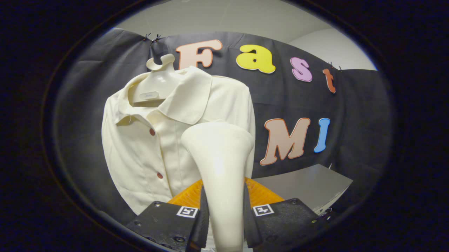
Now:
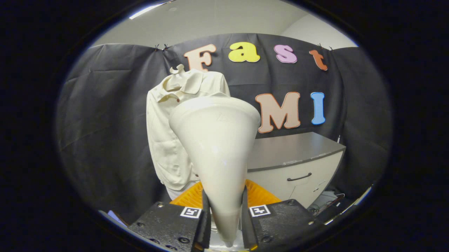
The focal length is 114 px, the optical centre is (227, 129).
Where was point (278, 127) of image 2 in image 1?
[282, 158]
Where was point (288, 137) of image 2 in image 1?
[297, 172]
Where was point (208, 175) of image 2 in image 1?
moved
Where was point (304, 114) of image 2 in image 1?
[309, 142]
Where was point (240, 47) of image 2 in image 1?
[253, 50]
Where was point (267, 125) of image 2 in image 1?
[271, 157]
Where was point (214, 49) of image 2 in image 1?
[219, 46]
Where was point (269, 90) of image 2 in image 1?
[281, 112]
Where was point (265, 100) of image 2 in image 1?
[275, 128]
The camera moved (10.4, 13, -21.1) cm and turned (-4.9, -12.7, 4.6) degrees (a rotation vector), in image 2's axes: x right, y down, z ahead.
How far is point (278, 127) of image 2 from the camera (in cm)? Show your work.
Same point in image 1: (282, 158)
Lens distortion: too large to triangulate
Depth by eye ≈ 72.8 cm
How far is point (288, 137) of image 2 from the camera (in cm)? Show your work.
Same point in image 1: (297, 172)
Lens distortion: too large to triangulate
Depth by eye ≈ 57.8 cm
